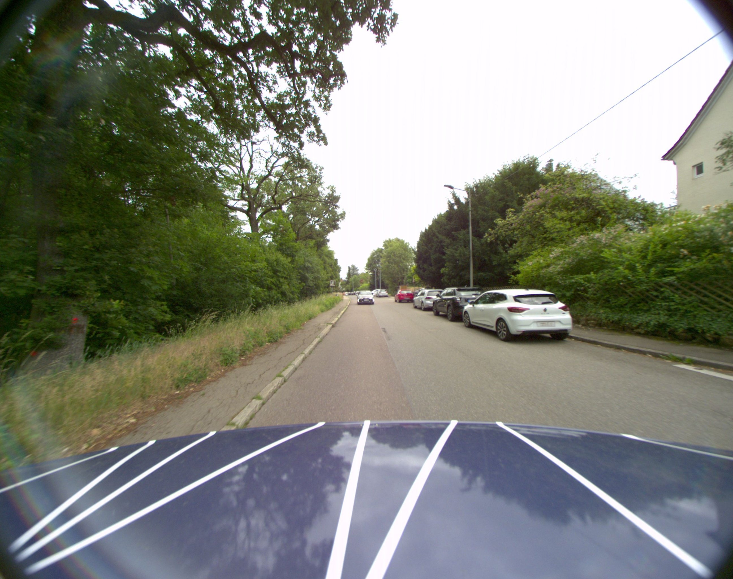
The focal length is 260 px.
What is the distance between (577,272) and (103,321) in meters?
14.1

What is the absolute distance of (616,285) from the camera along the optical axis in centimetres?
737

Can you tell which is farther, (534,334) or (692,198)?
(692,198)

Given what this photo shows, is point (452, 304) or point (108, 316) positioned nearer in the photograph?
point (108, 316)

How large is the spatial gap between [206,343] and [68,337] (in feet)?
8.41

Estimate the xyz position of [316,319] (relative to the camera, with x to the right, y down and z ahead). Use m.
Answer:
(-2.84, 1.51, 14.20)

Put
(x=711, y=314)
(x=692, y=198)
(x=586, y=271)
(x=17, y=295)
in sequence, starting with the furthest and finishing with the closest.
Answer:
(x=692, y=198), (x=586, y=271), (x=711, y=314), (x=17, y=295)

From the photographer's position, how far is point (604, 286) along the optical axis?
25.1 ft

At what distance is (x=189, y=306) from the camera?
425 inches

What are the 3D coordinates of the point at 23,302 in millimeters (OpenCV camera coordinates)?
(-6847, 192, 5114)

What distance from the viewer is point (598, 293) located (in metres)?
7.84

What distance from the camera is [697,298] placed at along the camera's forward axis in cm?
609

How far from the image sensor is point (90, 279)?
18.4 feet

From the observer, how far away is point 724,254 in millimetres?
5741

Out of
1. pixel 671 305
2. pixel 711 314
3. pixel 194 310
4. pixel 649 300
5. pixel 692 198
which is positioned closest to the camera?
pixel 711 314

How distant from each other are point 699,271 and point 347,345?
8441mm

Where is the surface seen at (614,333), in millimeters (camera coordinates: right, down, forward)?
(7047, 1173, 7369)

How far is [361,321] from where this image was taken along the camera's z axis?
43.4 feet

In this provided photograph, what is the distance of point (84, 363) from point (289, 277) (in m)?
12.8

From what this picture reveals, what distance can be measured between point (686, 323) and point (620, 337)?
1314 mm

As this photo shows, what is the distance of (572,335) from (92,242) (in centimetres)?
1117

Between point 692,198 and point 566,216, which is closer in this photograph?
point 566,216

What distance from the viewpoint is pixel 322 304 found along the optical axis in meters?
20.3
